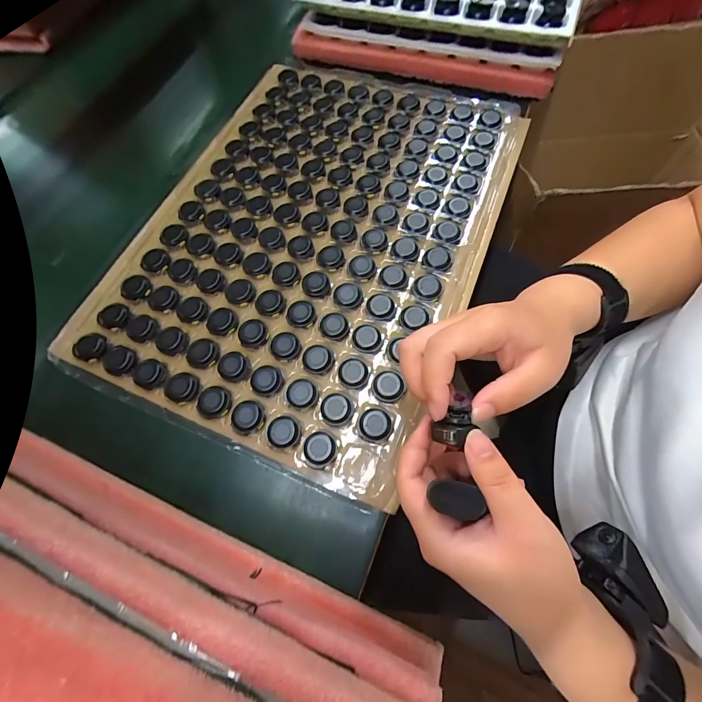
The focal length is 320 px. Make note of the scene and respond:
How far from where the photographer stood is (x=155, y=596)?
141 millimetres

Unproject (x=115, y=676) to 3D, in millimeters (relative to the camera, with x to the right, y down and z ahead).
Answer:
(-71, 98, 96)

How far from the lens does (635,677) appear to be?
0.171 metres

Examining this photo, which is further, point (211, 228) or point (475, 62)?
point (475, 62)

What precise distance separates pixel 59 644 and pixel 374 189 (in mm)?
415

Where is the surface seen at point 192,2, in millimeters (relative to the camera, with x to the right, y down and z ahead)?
(-387, -854, 783)

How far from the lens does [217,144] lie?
421 mm

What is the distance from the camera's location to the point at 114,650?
4.20 inches

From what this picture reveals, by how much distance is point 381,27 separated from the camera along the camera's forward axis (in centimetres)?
42.3

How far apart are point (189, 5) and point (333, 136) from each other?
0.768 meters

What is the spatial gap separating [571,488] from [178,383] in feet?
1.289

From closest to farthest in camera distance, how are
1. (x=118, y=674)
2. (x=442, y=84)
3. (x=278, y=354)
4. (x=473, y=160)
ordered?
(x=118, y=674) < (x=278, y=354) < (x=473, y=160) < (x=442, y=84)

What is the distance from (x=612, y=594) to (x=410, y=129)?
0.498 metres

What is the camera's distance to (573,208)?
0.514 metres

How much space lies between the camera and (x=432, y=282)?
1.079ft

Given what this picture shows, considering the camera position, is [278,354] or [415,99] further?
[415,99]

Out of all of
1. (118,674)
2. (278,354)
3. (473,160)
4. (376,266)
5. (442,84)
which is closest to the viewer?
(118,674)

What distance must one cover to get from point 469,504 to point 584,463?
204 mm

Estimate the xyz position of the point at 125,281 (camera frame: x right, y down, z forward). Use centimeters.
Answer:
(-24.5, -7.5, 34.6)

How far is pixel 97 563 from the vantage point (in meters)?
0.145

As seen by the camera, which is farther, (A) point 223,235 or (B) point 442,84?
(B) point 442,84

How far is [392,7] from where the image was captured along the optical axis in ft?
1.332

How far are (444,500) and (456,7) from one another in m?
0.549
